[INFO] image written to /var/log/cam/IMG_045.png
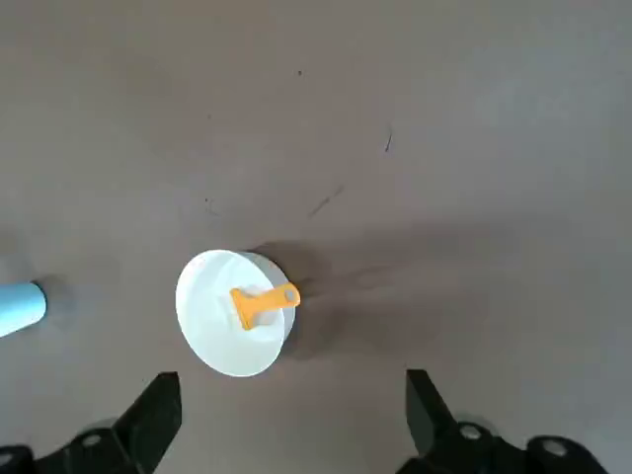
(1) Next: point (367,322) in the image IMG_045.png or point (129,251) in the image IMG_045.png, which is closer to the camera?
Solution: Point (367,322) in the image IMG_045.png.
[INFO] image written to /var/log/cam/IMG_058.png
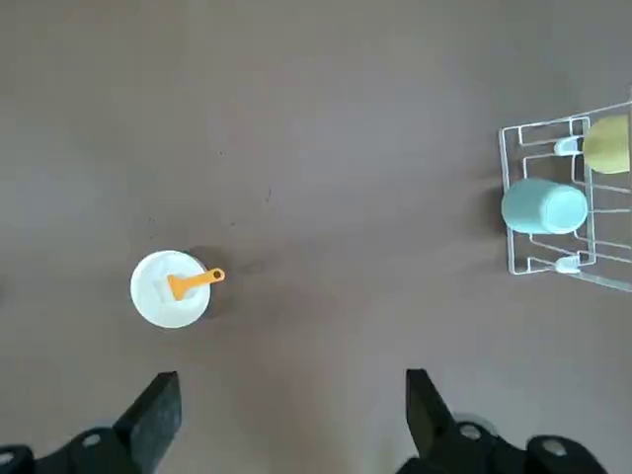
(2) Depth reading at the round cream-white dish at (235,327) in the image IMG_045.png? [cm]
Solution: Roughly 38.9 cm.
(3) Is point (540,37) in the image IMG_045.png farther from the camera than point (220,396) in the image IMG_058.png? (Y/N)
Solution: N.
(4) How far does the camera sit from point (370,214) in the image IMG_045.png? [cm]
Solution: Roughly 32.5 cm.
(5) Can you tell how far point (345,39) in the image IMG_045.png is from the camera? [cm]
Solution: Roughly 30.8 cm.
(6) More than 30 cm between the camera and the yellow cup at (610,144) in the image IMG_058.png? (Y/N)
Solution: Y.
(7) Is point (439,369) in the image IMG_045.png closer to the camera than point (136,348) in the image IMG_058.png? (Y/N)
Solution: Y.
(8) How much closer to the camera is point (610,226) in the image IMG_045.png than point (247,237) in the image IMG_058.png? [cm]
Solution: 35.1 cm.
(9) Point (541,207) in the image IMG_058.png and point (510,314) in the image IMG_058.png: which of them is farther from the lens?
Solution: Point (510,314) in the image IMG_058.png.
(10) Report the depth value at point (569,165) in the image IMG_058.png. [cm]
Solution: Roughly 59.3 cm.
